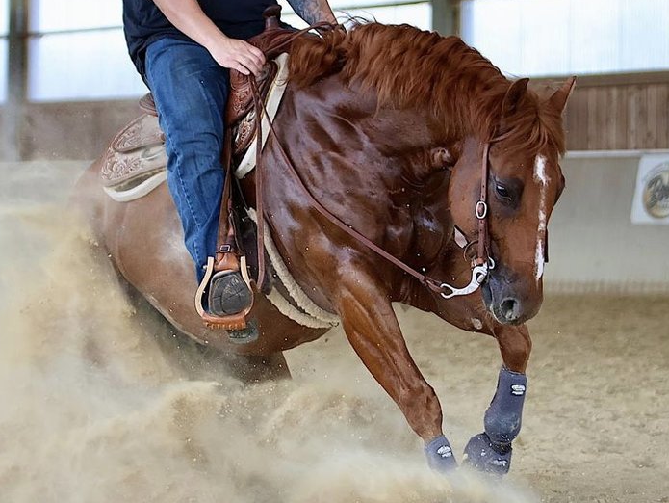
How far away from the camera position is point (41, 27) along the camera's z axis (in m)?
27.3

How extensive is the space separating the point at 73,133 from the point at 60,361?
1829 cm

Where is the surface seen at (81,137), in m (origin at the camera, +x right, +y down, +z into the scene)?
(-2.97, -1.34, 26.33)

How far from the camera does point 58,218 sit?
859 cm

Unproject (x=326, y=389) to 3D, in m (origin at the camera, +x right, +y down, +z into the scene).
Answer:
(-0.03, 0.52, 8.42)

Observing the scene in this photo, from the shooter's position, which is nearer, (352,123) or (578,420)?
(352,123)

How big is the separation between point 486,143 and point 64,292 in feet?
9.01

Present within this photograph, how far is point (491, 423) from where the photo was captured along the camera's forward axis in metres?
6.58

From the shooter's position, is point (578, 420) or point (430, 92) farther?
point (578, 420)

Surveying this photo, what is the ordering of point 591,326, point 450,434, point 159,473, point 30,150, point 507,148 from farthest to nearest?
point 30,150
point 591,326
point 450,434
point 159,473
point 507,148

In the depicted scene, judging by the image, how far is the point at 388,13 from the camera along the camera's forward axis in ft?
85.1

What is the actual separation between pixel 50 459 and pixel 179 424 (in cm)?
46

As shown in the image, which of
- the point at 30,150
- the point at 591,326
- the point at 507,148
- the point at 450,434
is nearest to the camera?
the point at 507,148

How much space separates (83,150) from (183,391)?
18150mm

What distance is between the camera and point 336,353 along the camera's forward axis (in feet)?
46.6

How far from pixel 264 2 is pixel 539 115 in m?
1.82

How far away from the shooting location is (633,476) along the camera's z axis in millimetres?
8688

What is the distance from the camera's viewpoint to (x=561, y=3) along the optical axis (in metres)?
24.6

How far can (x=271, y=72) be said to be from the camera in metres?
7.01

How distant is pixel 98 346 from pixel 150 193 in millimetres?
776

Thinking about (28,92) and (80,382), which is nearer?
(80,382)

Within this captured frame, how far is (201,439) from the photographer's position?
7.84 m

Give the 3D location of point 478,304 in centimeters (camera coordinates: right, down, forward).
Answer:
(42, 16, 656)
